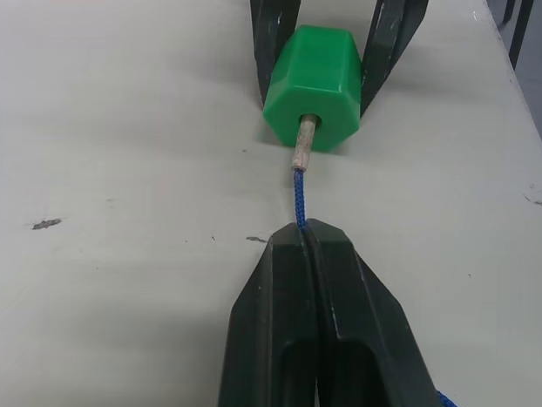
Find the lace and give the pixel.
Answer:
(299, 198)

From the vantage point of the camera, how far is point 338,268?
0.07 meters

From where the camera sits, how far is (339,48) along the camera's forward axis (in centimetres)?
10.9

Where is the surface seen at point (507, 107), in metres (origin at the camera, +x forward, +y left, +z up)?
(0.145, -0.102, 0.041)

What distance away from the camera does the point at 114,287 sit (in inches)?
3.74

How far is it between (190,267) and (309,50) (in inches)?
3.00

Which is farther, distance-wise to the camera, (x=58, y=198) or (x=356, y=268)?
(x=58, y=198)

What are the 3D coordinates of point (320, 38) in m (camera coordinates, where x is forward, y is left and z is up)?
(0.111, -0.016, 0.054)

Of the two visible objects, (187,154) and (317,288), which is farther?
(187,154)

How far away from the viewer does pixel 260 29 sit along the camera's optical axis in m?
0.12

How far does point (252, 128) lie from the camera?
12.7 cm

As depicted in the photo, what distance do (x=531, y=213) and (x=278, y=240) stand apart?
9.4 centimetres

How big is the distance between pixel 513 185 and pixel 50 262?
15.6 centimetres

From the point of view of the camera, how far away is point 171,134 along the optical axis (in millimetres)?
124

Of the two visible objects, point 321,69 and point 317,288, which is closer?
point 317,288

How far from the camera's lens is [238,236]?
10.4cm

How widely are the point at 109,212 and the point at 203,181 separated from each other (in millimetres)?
31

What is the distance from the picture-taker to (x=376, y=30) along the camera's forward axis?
0.11 meters
